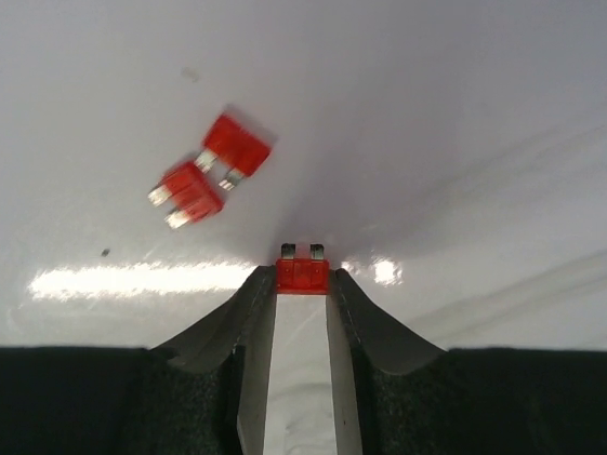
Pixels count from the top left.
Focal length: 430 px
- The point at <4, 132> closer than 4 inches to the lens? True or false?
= false
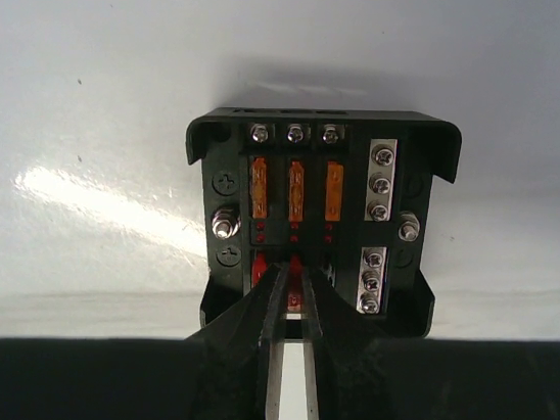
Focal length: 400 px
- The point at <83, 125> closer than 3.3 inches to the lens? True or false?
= false
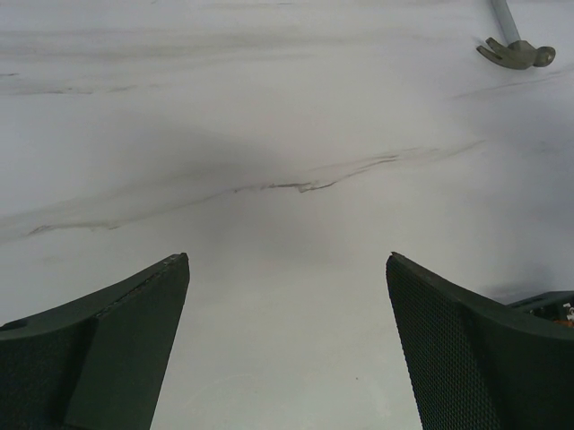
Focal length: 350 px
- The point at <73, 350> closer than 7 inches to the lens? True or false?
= true
